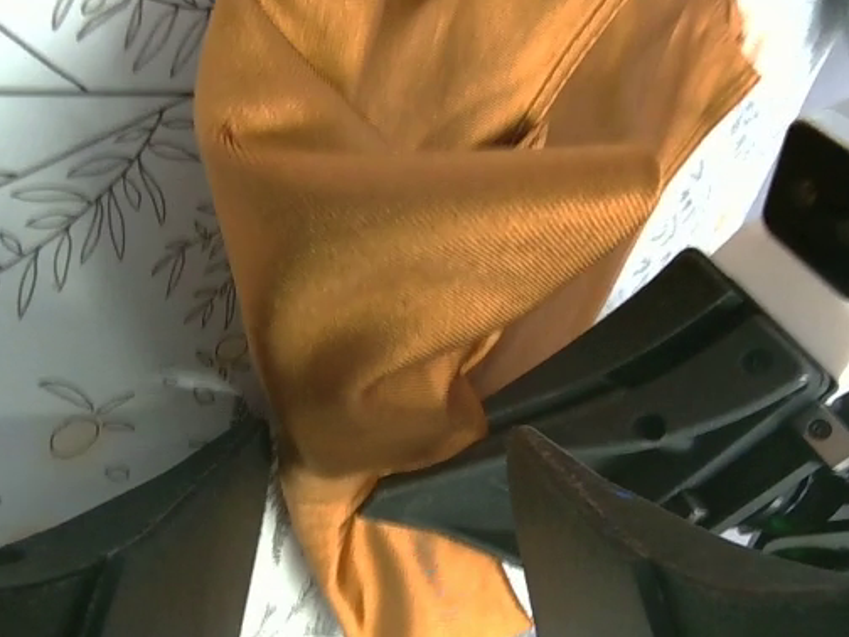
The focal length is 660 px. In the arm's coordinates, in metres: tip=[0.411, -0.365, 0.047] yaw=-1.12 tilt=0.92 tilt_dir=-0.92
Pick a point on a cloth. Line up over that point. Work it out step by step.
Cloth: at (443, 135)
Going straight down, the gripper lands at: (310, 395)
Error right in the image ≈ 0.045 m
Error up in the image ≈ 0.052 m
Image right, in the arm's axes = (cos(yaw), sin(yaw)) = (cos(-1.12), sin(-1.12)) = (0.436, -0.900)
Image up, in the arm's axes = (-sin(yaw), cos(yaw)) = (0.900, 0.436)
Move = error right × image right + error up × image up = 0.045 × (0.436, -0.900) + 0.052 × (0.900, 0.436) = (0.066, -0.018) m
New position = tip + move = (0.411, -0.365) + (0.066, -0.018) = (0.477, -0.383) m
Distance to move = √(0.066² + (-0.018)²) = 0.068 m
Lined up before the move (within 0.02 m)? 0.068 ≥ 0.02, so no
